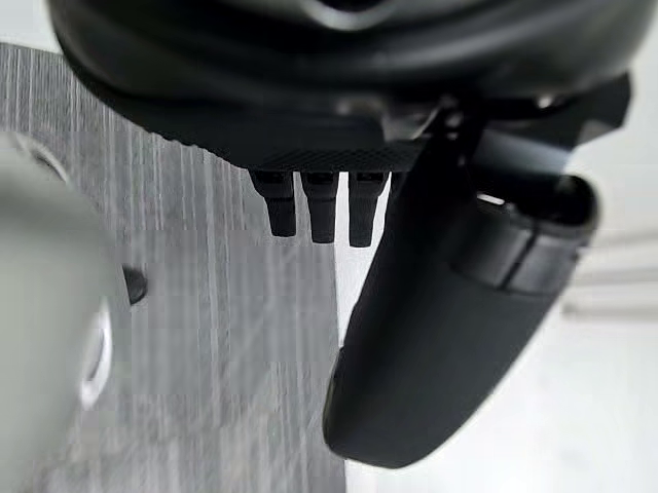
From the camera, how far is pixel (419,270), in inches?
1.8 inches

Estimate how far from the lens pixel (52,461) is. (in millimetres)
442 millimetres

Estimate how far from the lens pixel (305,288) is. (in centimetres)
69.1 centimetres

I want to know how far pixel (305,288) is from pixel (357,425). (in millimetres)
630 millimetres

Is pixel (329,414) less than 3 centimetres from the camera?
No

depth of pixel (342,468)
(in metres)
0.689 metres

